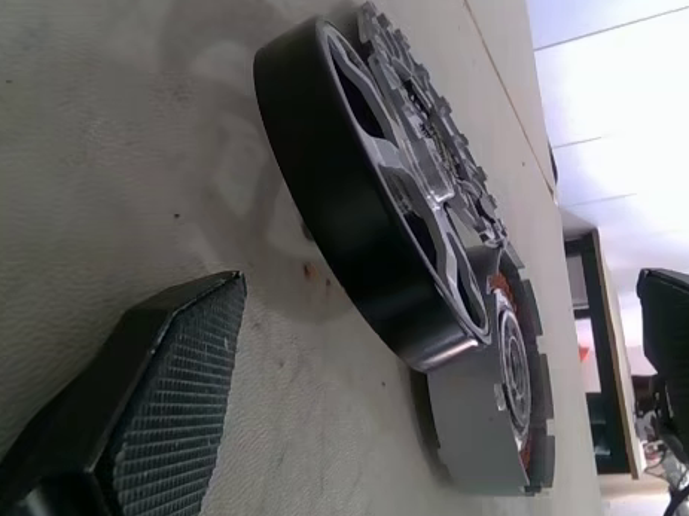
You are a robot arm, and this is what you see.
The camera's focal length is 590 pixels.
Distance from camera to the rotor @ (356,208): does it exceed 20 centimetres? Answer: No
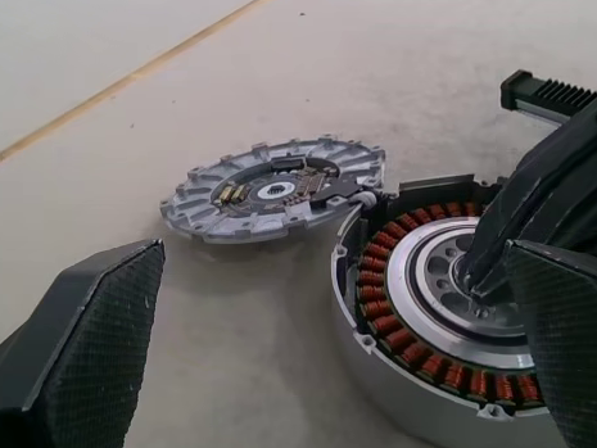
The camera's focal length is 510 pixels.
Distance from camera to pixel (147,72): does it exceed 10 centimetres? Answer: Yes
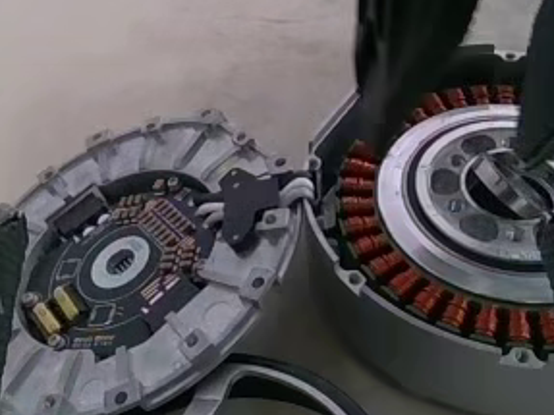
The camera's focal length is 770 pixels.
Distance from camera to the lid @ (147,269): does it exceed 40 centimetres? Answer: No
